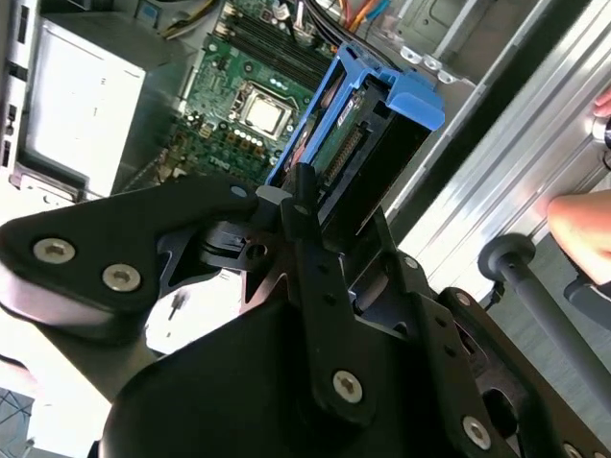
depth to the spot at pixel (278, 22): 15 inches
closest between the spot at pixel (171, 22) and the spot at pixel (102, 274): the spot at pixel (102, 274)
the spot at pixel (170, 421) camera depth: 2 inches
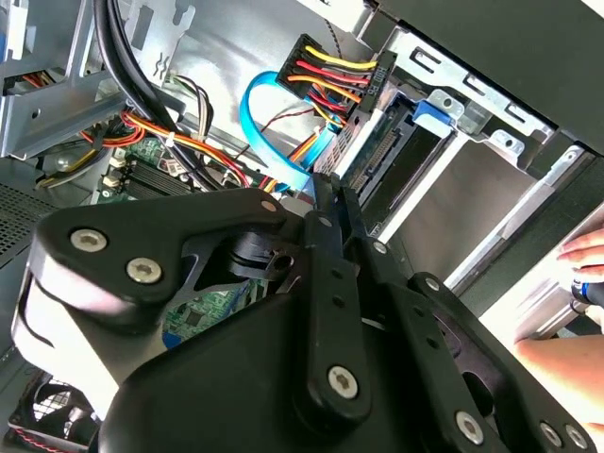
depth to the spot at pixel (356, 27): 5 inches
closest between the spot at pixel (242, 176) and the spot at pixel (195, 315): the spot at pixel (242, 176)
the spot at pixel (389, 94) camera depth: 7 inches
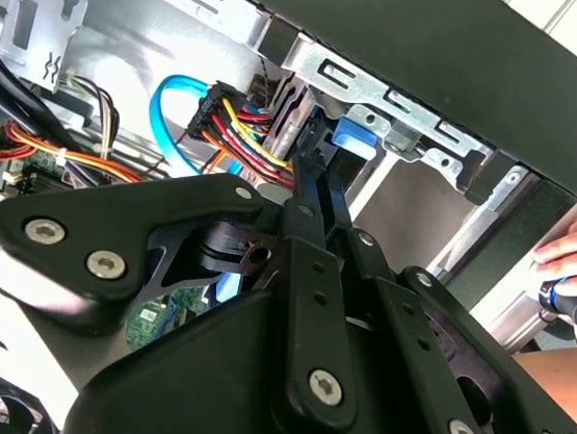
depth to the spot at pixel (398, 324): 3 inches
closest between the spot at pixel (442, 138) and the spot at pixel (59, 266): the spot at pixel (59, 266)
the spot at pixel (235, 29) camera depth: 5 inches
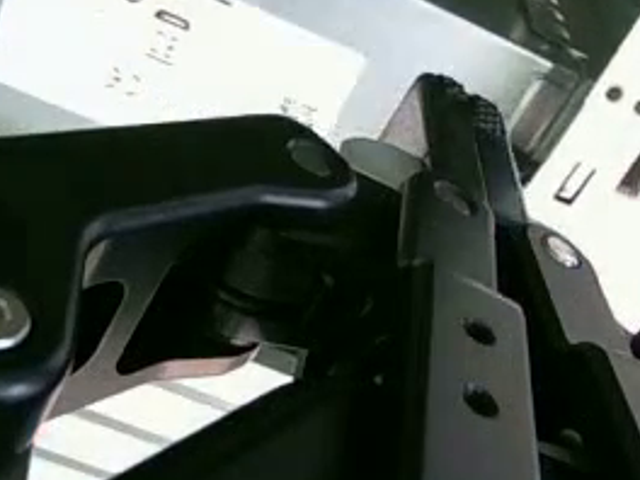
depth to the spot at pixel (568, 418): 4 inches
closest between the spot at pixel (299, 44) and the spot at pixel (229, 340): the spot at pixel (229, 340)
the spot at pixel (243, 449) camera depth: 3 inches
